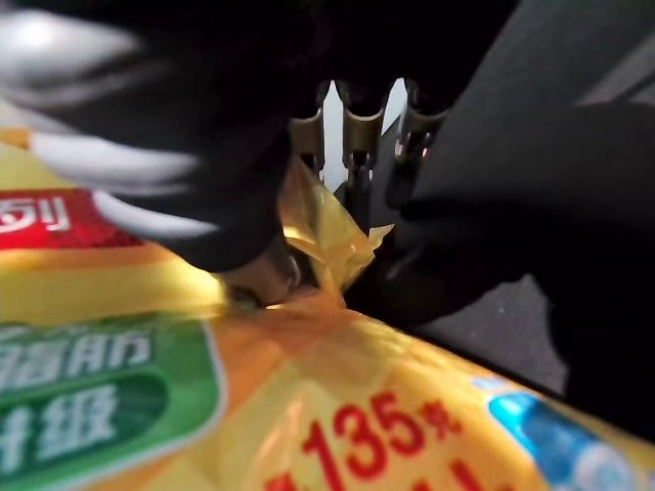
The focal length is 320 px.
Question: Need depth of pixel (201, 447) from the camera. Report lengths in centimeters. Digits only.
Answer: 5.2

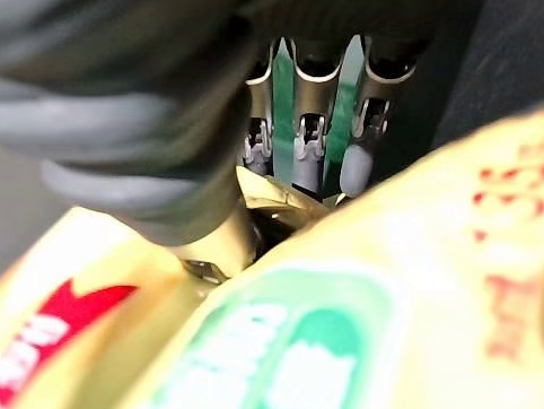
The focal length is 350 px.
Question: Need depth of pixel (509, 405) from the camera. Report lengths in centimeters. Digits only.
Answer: 5.0

